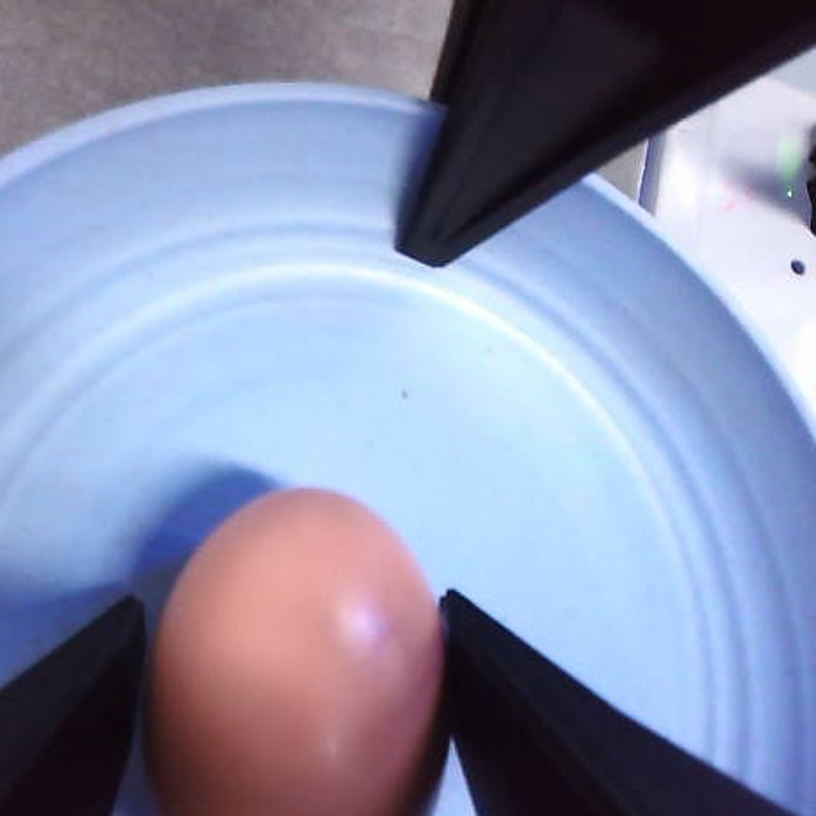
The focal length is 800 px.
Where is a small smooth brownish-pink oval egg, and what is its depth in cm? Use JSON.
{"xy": [296, 663], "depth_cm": 9.5}
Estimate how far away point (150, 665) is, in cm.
10.8
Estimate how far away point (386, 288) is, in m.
0.165
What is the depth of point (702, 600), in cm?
15.8
